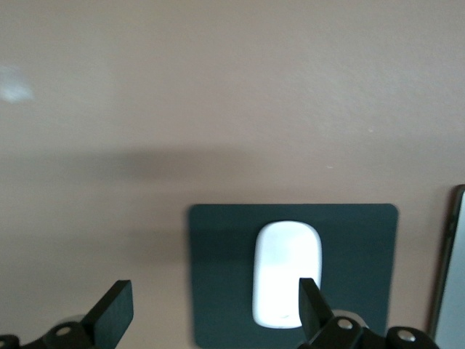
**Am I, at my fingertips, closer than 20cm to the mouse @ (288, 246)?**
Yes.

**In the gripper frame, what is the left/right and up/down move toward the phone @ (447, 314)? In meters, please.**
Right: 0.229m, then down: 0.088m.

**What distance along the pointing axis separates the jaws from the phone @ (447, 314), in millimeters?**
About 116mm.

